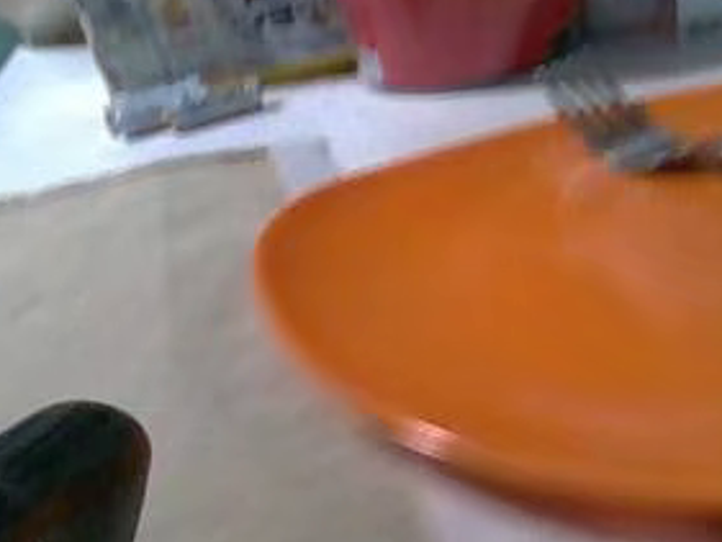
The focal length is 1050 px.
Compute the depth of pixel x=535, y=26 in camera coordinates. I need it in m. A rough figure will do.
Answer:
0.45
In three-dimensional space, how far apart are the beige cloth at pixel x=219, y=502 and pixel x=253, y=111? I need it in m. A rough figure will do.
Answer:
0.31
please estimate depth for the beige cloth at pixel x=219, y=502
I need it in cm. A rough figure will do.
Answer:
21
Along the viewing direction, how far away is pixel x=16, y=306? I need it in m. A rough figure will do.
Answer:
0.33
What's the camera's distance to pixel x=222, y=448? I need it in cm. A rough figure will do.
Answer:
23
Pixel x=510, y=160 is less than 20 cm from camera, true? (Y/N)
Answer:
N
